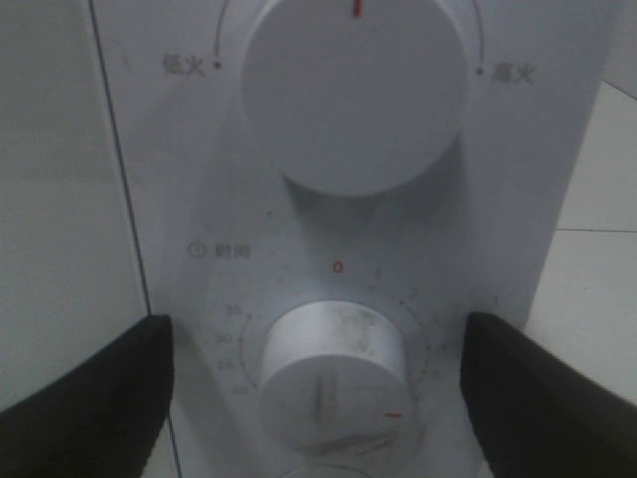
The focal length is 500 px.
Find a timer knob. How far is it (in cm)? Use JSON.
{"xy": [332, 367], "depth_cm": 11.3}
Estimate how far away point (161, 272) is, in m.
0.121
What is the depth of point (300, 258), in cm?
11.7
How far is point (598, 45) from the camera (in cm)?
9.3
